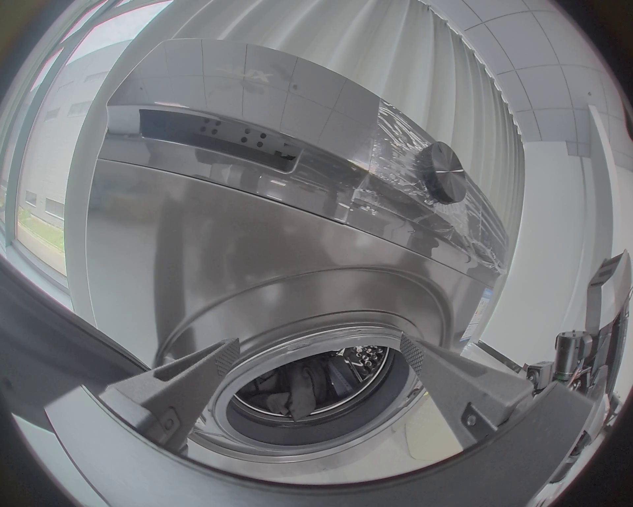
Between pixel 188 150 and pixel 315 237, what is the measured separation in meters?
0.10

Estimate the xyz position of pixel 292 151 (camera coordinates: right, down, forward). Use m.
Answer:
(-0.014, -0.064, 0.097)

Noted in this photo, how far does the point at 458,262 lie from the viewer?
169mm

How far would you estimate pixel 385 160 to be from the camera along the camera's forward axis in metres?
0.11

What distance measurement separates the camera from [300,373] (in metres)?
0.36

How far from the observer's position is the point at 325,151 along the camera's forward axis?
0.323ft

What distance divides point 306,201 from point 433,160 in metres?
0.12

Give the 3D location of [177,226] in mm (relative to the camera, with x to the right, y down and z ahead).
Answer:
(-91, -18, 94)

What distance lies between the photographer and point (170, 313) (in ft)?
0.35

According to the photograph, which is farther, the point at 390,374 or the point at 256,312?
the point at 390,374

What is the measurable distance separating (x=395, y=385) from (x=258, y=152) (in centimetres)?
38.6

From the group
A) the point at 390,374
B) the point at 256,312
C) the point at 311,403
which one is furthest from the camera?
the point at 311,403

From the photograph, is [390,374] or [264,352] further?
[390,374]

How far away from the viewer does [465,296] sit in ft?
0.65

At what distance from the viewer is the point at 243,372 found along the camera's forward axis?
140mm

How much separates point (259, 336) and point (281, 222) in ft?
0.33

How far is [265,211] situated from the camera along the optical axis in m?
0.11

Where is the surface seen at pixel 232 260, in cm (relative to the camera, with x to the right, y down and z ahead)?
(-5.6, 0.5, 11.0)

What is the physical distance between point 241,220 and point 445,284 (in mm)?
223

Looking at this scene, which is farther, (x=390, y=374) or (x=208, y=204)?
(x=390, y=374)

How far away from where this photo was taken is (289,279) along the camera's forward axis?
0.411 feet

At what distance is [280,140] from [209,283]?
0.348 ft

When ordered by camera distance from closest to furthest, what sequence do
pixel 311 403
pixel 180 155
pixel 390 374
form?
pixel 180 155
pixel 390 374
pixel 311 403
